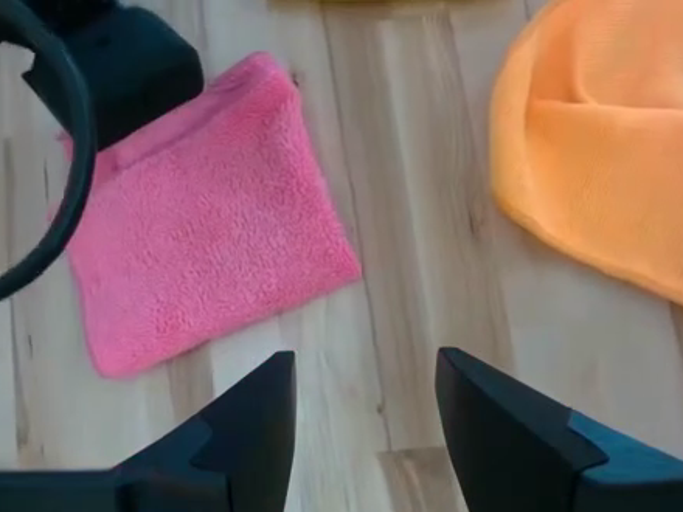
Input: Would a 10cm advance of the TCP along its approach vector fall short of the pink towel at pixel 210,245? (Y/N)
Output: Y.
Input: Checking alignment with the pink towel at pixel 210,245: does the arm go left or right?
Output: Hmm, left.
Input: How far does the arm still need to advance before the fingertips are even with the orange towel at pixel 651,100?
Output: Roughly 20.1cm ahead of the tips.
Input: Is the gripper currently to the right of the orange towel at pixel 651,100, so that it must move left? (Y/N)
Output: N.
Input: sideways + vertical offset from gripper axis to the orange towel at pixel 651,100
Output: It's 17.6cm to the right and 5.8cm up.
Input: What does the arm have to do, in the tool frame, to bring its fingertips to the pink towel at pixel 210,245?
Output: Shift 7.7cm to the left, 2.8cm down and 20.4cm forward.
